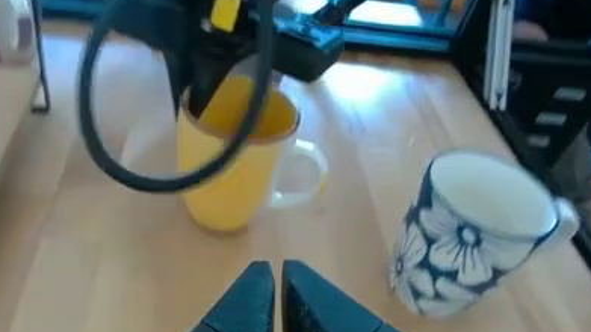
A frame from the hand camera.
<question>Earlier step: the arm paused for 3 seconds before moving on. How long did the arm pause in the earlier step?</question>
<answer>The arm paused for 3 seconds.</answer>
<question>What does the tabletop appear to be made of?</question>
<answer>Light-colored wood</answer>
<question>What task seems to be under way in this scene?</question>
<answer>A robotic gripper seems to be handling the yellow mug.</answer>
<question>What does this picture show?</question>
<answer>A yellow mug and a blue-and-white flowered mug sit on a light wooden table, with dark robotic equipment reaching over the yellow one and the tips of a dark gripper at the bottom edge.</answer>
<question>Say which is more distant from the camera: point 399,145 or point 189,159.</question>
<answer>point 399,145</answer>
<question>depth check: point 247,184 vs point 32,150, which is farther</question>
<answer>point 32,150</answer>
